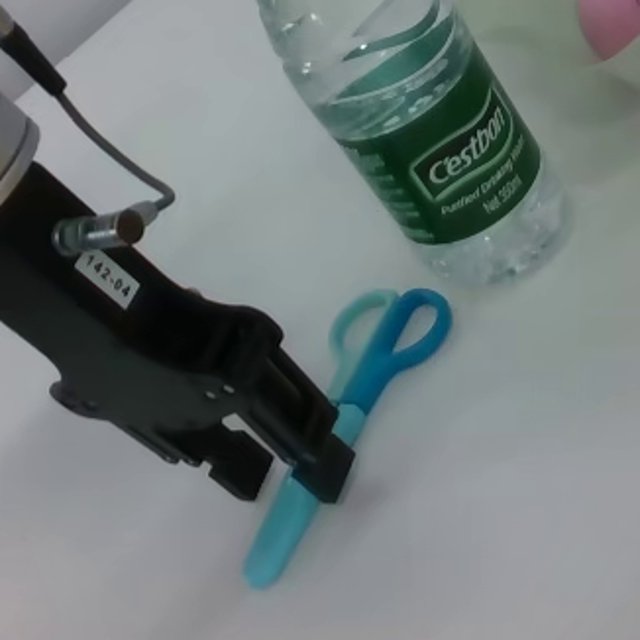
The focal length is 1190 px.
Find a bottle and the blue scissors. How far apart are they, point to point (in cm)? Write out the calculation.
Bottle: at (411, 116), depth ~ 37.1 cm
Blue scissors: at (354, 375), depth ~ 42.4 cm
Difference in the image plane ~ 9.0 cm
Depth difference = 42.4 - 37.1 = 5.3 cm
Total distance = sqrt(difference in the image plane**2 + depth difference**2) = sqrt(9.0**2 + 5.3**2) = 10.4 cm
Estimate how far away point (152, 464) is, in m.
0.462
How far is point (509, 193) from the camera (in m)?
0.399
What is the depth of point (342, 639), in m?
0.357
